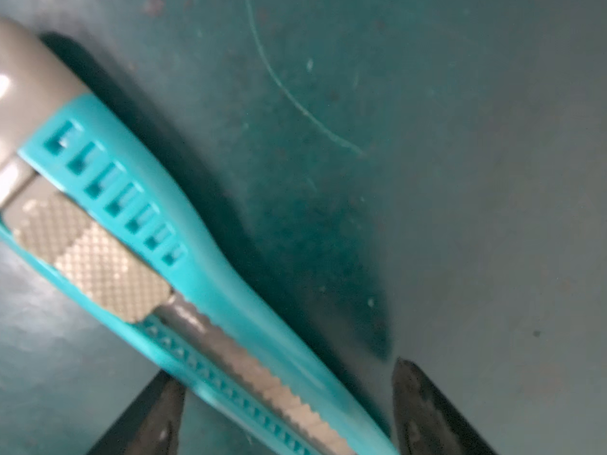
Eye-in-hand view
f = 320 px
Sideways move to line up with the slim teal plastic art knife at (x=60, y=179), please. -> Left 4.5 cm.
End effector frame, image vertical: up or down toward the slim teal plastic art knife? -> Up.
